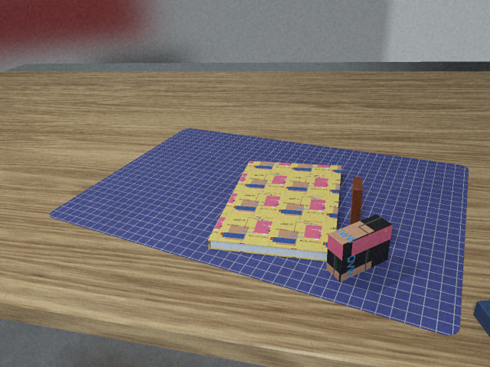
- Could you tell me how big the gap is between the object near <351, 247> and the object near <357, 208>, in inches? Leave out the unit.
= 1.2
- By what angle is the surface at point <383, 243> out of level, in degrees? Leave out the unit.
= 90
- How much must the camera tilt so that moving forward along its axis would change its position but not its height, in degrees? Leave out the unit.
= 29
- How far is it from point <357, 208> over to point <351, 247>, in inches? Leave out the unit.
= 3.2
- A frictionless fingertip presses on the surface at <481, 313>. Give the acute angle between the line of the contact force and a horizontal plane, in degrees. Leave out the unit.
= 1
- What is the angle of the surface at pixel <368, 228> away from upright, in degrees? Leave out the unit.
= 89
